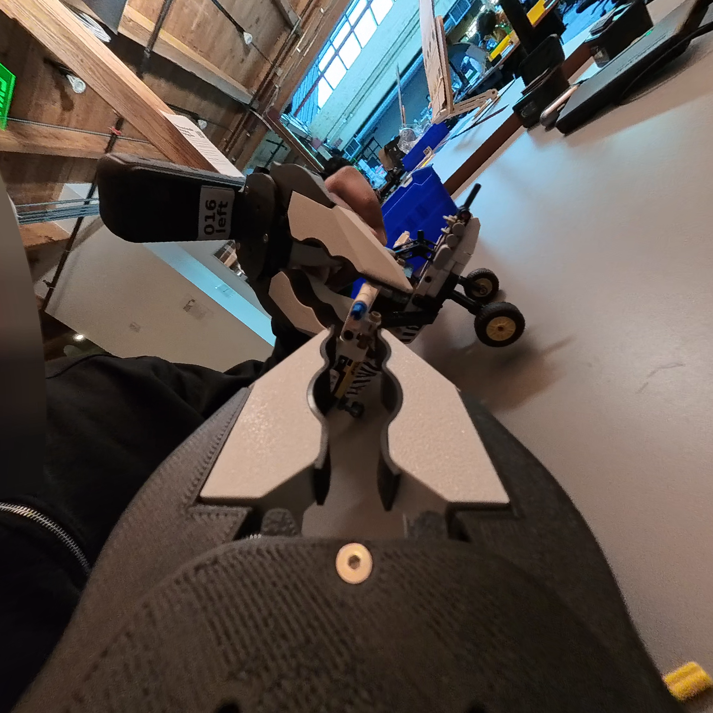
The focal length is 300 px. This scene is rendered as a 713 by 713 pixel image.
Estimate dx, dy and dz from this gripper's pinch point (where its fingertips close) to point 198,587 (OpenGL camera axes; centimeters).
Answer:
(-2.5, -5.1, 10.6)

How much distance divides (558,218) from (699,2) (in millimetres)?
244

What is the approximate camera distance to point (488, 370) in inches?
8.69

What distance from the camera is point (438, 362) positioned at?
27.6 cm

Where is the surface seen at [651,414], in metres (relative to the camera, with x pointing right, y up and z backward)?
(0.125, -0.025, -0.127)

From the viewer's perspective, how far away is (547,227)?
0.948 ft

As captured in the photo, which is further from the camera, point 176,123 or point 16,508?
point 176,123

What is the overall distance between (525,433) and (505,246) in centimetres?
24.2

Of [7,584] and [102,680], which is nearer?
[102,680]

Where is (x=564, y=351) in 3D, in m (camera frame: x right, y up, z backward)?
(0.126, 0.003, -0.181)

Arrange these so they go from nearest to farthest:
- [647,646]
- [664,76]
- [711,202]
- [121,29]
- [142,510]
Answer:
1. [142,510]
2. [647,646]
3. [711,202]
4. [664,76]
5. [121,29]

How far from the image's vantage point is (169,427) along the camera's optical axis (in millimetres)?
341

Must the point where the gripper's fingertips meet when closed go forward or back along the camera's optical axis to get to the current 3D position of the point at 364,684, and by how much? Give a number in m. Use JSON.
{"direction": "back", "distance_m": 0.114}

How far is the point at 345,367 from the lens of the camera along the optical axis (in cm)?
20.8

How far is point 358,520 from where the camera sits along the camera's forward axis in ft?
0.72

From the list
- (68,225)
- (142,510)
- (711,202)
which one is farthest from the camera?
(68,225)

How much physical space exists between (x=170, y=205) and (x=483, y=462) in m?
0.22

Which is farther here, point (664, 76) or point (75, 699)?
point (664, 76)

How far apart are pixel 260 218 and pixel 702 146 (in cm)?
30.8

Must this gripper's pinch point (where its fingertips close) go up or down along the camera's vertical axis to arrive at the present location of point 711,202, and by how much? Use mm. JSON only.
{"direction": "up", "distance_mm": 74}

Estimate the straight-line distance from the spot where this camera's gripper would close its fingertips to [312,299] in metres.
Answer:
0.06

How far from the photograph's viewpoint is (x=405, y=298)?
203 millimetres

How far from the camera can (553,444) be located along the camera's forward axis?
150mm

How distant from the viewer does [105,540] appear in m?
0.25

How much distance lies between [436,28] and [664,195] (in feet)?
3.63

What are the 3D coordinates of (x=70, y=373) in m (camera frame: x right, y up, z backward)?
(-0.323, -0.019, -0.338)

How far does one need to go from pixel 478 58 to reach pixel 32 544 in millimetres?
5110
